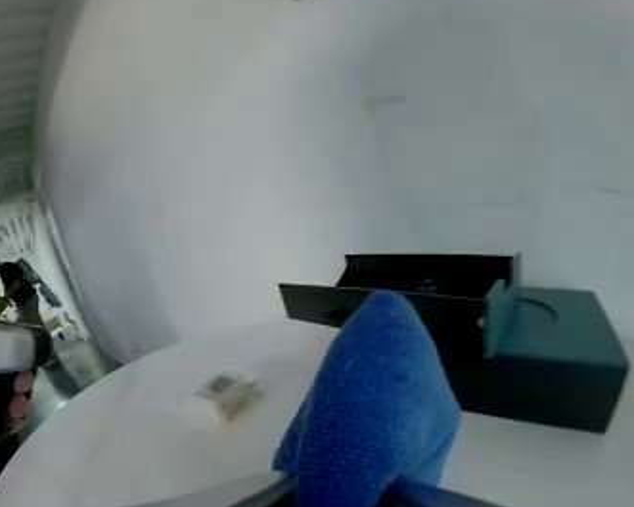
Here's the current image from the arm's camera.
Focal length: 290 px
The point at 203,184 — depth? Give it in metres.
0.676 m
Could you work out the distance between the point at 554,226 and the point at 269,245? Give it in metres.
0.481 m
What depth would a depth sensor at the camera report for the point at 554,226? Give it in metres.
0.289 m
Answer this for the image: the point at 558,215 closer to the camera than the point at 267,213?
yes
